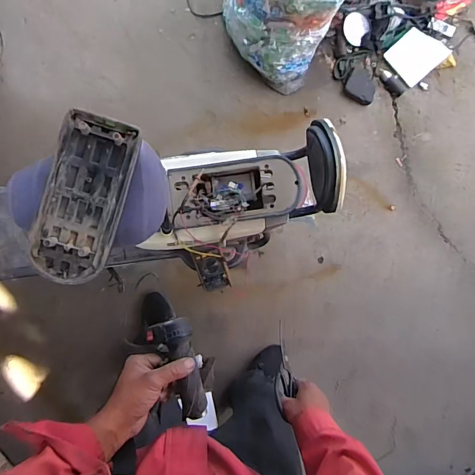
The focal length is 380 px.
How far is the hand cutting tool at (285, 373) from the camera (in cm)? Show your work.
Opposite edges: (283, 322), (283, 418)
Real size across the line of sight ≈ 18.9 cm
Apparent size = 418 - 322 = 96 px
Depth = focal length * real size / apparent size = 380 * 18.9 / 96 = 74.8 cm
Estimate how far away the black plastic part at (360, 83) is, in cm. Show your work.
Opposite edges: (359, 64), (359, 104)
Real size across the line of sight ≈ 15.7 cm
Apparent size = 104 - 64 = 40 px
Depth = focal length * real size / apparent size = 380 * 15.7 / 40 = 149.2 cm
